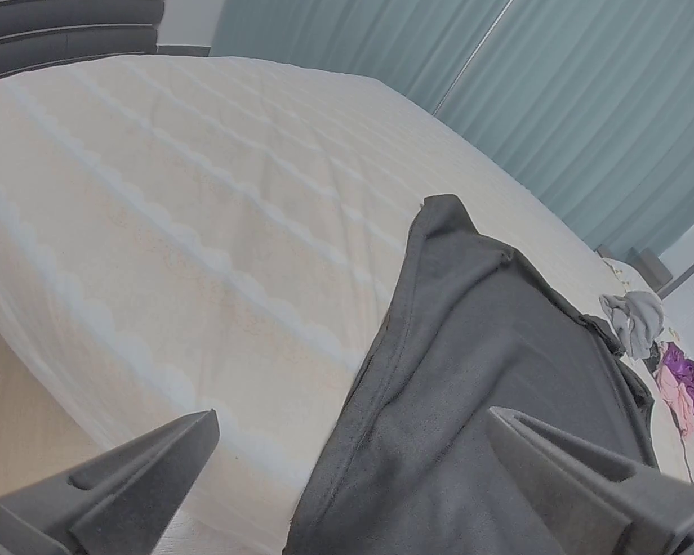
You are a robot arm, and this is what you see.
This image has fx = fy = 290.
I need to know: is the spot at pixel x=230, y=310 nearer the camera than the spot at pixel x=130, y=356 is?
No
The spot at pixel x=403, y=428 closer than the spot at pixel x=552, y=330?
Yes
The spot at pixel x=264, y=306 — depth? Roughly is fine.
The spot at pixel x=264, y=306 sits about 179 millimetres away.
Camera-to-spot at pixel x=132, y=412 range? Roughly is fine.
Around 115 millimetres.
